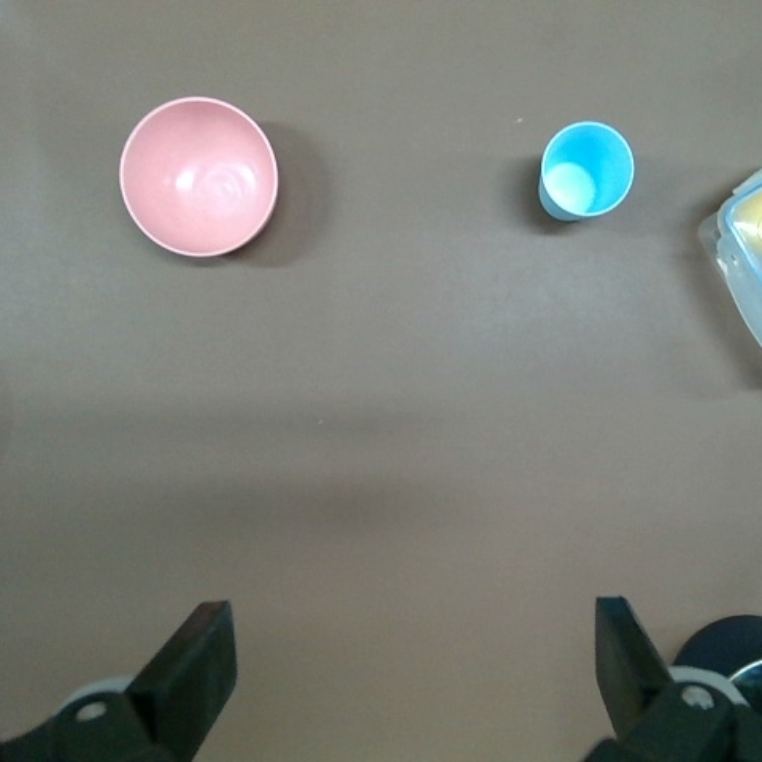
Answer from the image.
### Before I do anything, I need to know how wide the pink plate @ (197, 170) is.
roughly 0.132 metres

